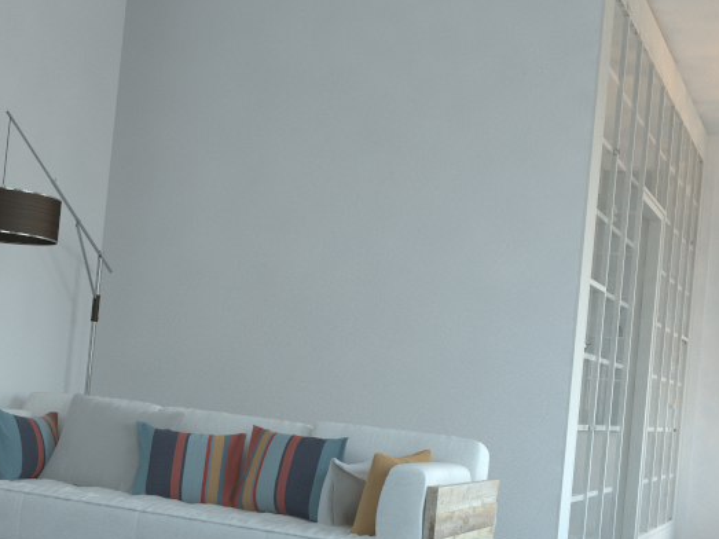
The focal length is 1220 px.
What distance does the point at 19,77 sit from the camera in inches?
215

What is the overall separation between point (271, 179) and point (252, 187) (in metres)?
0.11

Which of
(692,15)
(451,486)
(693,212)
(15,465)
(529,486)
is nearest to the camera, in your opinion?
(451,486)

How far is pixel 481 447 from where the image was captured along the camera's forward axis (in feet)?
15.4

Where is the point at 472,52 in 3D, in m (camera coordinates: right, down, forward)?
(0.53, -1.02, 5.93)

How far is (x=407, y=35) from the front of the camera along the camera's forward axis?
6058 mm

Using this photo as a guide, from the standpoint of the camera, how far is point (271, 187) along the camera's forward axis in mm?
6220

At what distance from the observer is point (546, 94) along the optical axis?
19.0ft

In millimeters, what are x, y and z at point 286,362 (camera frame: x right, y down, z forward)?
(-364, 464, 6073)

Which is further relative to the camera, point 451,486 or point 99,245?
point 99,245

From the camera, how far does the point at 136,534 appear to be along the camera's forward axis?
4.34 metres

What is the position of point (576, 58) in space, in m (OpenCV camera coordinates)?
(0.98, -0.96, 5.75)

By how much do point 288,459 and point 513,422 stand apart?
1.35 meters

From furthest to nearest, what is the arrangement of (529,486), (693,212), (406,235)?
(693,212) > (406,235) > (529,486)

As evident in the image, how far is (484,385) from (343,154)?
1.35m

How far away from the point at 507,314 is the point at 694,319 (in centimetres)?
450

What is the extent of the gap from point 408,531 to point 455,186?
2244 mm

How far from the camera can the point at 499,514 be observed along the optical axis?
560 cm

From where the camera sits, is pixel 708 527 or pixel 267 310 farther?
pixel 708 527

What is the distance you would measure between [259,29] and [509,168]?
5.06 feet

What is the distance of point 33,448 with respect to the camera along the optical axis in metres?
5.00

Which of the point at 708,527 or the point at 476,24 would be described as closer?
the point at 476,24

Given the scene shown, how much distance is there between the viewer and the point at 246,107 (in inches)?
249
